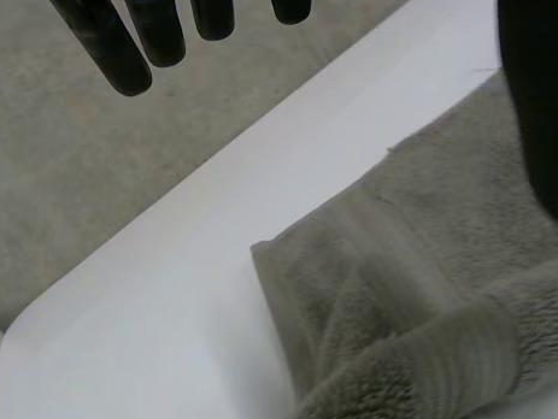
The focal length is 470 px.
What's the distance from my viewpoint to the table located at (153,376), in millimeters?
330 millimeters.
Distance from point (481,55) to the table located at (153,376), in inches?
14.8 inches.
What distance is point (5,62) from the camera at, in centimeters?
54.6 centimeters.
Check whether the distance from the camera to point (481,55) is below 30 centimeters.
No.
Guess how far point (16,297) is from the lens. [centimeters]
62.4 centimeters.
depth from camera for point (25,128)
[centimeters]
57.4 centimeters.
